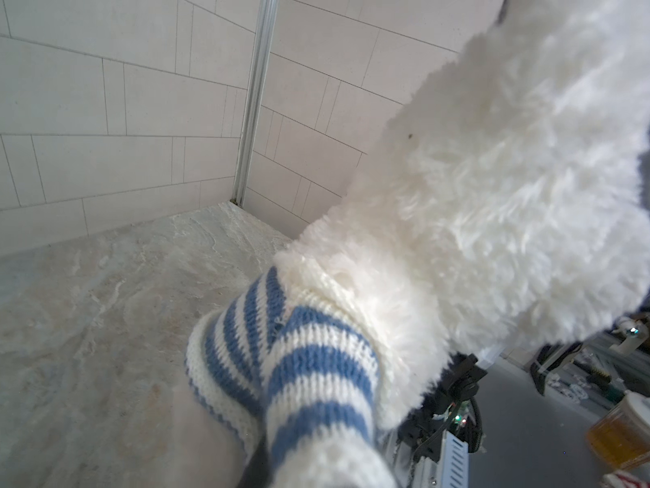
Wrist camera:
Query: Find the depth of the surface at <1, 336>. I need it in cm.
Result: Around 36.8 centimeters.
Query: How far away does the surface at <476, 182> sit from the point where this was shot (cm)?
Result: I'd say 8.2 centimeters.
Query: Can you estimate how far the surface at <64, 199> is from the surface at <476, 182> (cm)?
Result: Straight line: 74.4 centimeters.
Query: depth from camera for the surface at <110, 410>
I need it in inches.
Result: The surface at <110, 410> sits about 13.4 inches away.
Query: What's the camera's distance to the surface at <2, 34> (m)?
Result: About 0.400 meters from the camera.
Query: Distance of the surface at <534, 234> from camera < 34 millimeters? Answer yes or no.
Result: no
